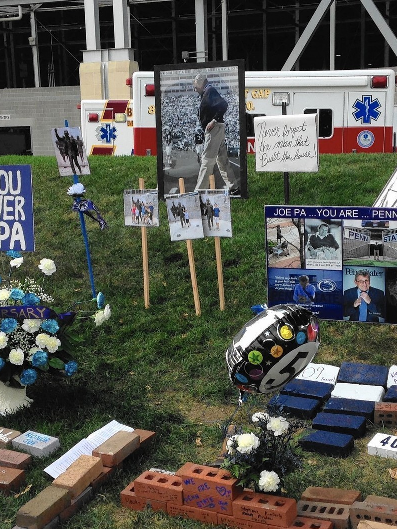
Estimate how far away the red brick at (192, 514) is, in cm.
396.1
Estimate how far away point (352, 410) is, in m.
5.043
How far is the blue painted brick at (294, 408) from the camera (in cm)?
515.2
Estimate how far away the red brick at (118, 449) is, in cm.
453.5
